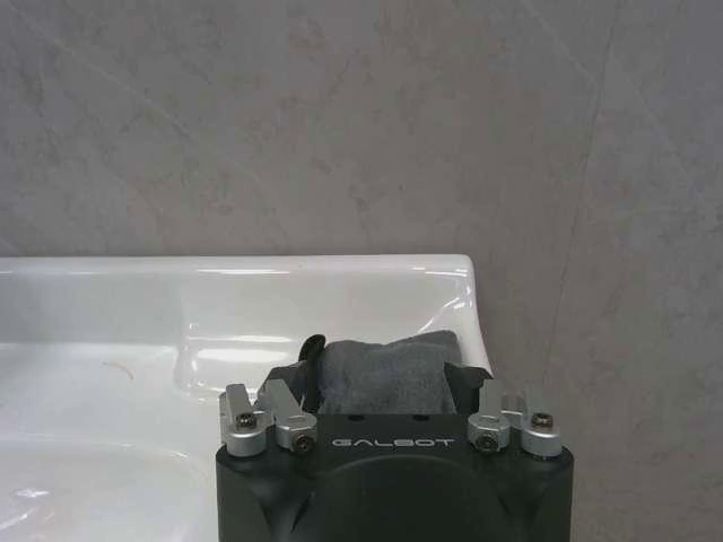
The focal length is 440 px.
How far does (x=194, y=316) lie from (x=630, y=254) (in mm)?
325

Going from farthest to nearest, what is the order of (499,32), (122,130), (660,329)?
(660,329) → (122,130) → (499,32)

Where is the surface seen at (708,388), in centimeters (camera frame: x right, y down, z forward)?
(30.8, 10.1, 37.8)

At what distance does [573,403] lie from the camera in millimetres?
395

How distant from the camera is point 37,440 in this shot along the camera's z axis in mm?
275

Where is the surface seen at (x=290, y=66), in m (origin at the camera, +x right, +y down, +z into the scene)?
(-0.040, -0.129, 0.271)

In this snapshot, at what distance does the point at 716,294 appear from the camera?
33.3 centimetres

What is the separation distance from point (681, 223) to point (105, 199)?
1.361 feet

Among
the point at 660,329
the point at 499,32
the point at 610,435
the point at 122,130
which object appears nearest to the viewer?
the point at 499,32

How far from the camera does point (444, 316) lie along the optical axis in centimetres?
29.6

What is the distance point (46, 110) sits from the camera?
290 millimetres

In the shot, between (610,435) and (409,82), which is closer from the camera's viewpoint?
(409,82)

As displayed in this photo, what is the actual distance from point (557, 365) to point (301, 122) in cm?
28.8

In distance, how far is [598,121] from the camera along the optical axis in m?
0.277

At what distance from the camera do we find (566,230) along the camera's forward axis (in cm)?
31.5

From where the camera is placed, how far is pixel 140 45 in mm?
269

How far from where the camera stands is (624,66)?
0.261 metres

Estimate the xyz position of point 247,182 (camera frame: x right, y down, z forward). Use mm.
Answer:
(-76, -64, 309)

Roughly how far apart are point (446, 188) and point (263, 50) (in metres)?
0.147

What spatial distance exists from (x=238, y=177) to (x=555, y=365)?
0.984ft

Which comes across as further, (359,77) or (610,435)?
(610,435)

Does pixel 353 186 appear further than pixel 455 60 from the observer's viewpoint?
Yes

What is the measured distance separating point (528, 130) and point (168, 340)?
29.6 cm
